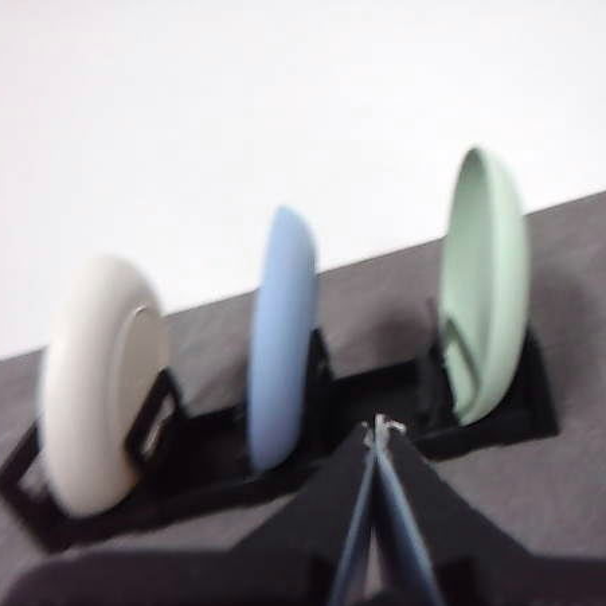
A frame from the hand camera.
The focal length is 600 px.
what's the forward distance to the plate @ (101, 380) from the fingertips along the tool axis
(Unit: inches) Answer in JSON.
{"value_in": 9.3}
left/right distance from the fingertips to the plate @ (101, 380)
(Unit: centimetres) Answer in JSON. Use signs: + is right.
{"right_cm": -18.1}
